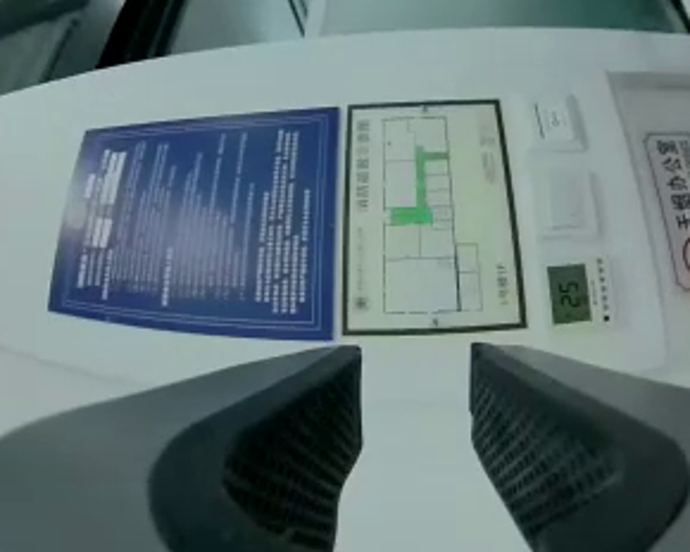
How far does the thermostat lie from the point of view of this shot? Answer in a sentence.
Answer:
I'd say 0.379 metres.
what is distance of the floor plan to the camera
Answer in a sentence.
Answer:
The camera is 0.420 metres from the floor plan.
Where in the image do you see a blue notice, and how far from the camera (in m)?
Answer:
column 198, row 224, 0.470 metres
Compute the depth of the sign located at column 686, row 210 in camera coordinates. Answer in a sentence.
Answer:
It's 0.379 metres away.
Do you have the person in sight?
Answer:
no
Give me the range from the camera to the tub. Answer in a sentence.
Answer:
I can't tell, because I don't see any tub.
